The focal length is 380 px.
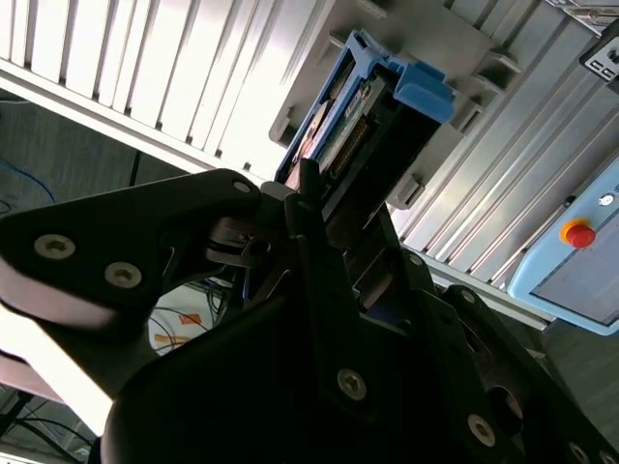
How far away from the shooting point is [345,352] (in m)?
0.07

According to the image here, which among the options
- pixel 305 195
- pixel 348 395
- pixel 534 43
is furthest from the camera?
pixel 534 43

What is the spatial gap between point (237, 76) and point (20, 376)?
0.42 metres

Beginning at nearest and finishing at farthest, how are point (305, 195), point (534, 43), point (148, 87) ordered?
point (305, 195)
point (534, 43)
point (148, 87)

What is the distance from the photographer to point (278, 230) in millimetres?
112

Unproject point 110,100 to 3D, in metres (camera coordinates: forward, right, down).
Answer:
(0.459, -0.240, -0.157)

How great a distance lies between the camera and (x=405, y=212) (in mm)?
521

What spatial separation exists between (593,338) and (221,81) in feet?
6.83

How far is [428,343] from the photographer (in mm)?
87

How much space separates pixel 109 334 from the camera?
6.8 centimetres

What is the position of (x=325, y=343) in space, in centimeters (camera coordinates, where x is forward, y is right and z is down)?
(7.4, 0.3, 2.2)

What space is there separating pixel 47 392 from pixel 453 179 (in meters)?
0.49

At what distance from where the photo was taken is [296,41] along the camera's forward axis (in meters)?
0.42

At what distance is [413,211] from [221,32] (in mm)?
323

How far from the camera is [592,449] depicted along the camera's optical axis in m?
0.08

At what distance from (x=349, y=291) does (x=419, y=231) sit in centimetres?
46.8

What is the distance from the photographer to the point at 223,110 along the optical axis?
462 millimetres

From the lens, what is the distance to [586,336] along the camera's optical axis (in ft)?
5.82

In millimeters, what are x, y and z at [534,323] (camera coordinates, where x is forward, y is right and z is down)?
(615, 366, 152)

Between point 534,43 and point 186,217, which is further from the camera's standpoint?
point 534,43

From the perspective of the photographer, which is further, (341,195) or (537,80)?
(537,80)

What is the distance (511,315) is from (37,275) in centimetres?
67.5

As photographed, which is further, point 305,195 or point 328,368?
point 305,195
